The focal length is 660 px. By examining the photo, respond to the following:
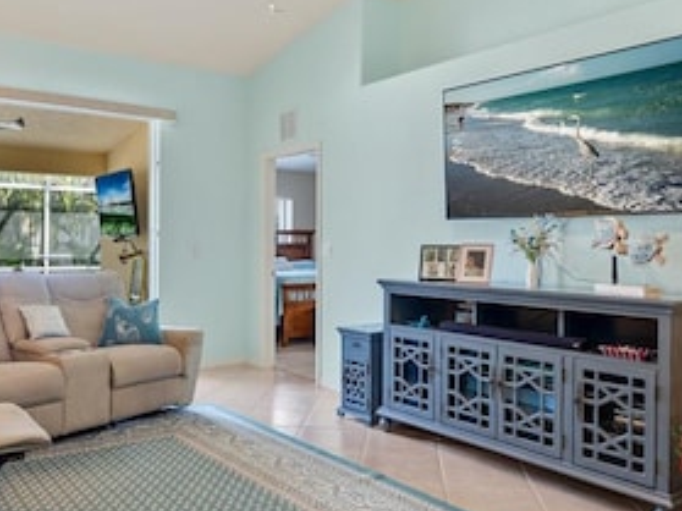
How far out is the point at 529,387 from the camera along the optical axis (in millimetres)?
3394

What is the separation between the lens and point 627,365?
9.87 feet

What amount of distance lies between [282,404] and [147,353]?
1097mm

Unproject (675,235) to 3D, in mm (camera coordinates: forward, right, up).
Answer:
(3298, 1595, 103)

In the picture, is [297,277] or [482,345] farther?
[297,277]

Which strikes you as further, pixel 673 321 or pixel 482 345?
pixel 482 345

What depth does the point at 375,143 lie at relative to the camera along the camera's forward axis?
4.86 metres

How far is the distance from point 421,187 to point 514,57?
1.02 metres

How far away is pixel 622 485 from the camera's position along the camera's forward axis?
3.01 metres

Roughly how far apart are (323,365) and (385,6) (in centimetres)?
286

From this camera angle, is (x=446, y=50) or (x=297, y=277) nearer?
(x=446, y=50)

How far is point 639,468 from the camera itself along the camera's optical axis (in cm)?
298

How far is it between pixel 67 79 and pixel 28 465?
3140mm

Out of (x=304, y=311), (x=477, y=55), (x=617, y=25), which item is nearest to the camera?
(x=617, y=25)

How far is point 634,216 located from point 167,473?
8.78ft

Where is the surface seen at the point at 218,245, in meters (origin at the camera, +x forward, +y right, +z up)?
(6.07, -1.16, 0.10)

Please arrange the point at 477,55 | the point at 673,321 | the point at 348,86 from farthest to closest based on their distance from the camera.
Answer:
the point at 348,86, the point at 477,55, the point at 673,321

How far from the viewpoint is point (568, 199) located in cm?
361

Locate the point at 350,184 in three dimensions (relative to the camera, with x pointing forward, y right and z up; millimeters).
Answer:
(5068, 55, 556)

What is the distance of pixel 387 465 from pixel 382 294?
4.55 feet

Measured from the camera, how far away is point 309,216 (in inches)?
397

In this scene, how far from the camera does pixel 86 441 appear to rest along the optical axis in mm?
3756

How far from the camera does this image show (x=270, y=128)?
591 cm
